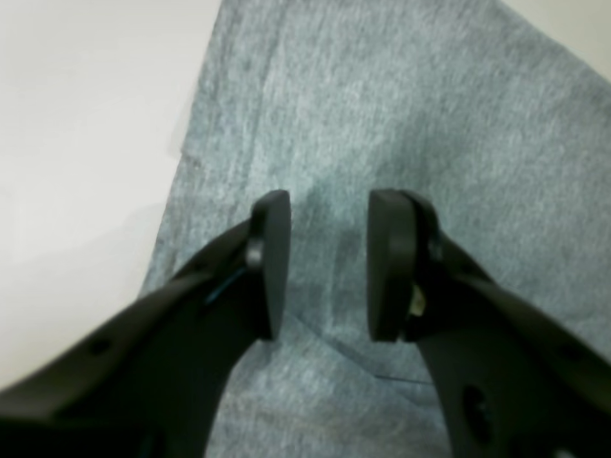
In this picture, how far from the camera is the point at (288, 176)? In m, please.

roughly 0.159 meters

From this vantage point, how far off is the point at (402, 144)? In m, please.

roughly 0.167 meters

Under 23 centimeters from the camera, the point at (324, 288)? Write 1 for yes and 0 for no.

1

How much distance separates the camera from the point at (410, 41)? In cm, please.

roughly 16.4 centimeters

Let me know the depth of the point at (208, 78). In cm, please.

roughly 15.4 centimeters

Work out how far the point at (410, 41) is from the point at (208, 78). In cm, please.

roughly 9.5 centimeters

